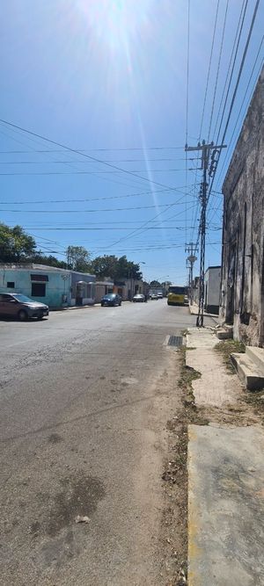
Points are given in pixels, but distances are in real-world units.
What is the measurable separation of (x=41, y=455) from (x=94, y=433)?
2.69 ft

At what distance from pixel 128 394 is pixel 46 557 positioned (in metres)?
3.91

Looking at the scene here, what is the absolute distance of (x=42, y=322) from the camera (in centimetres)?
1941

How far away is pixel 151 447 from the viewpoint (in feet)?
13.8

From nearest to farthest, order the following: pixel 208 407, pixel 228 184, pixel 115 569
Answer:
pixel 115 569
pixel 208 407
pixel 228 184

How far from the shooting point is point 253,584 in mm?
2135

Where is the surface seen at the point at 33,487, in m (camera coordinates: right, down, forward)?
(-0.89, 1.76, 3.26)

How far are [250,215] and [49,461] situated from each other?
8324 millimetres

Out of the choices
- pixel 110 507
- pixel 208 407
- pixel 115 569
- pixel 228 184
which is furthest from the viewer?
pixel 228 184

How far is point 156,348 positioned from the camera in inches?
460

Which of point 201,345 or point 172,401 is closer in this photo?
point 172,401

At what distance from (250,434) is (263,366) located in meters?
2.35

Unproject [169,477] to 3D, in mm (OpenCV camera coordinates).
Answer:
(368, 1819, 3541)

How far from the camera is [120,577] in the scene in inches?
89.6

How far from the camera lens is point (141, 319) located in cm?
2288

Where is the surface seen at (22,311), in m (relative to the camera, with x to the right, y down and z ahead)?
(-6.42, 1.08, 21.08)

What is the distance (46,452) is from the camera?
394 centimetres

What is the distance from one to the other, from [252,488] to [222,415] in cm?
193

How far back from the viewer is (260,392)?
19.7 feet

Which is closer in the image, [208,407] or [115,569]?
[115,569]

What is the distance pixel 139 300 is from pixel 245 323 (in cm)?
5489

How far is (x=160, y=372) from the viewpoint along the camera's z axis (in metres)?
8.23

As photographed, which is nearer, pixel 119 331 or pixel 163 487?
pixel 163 487
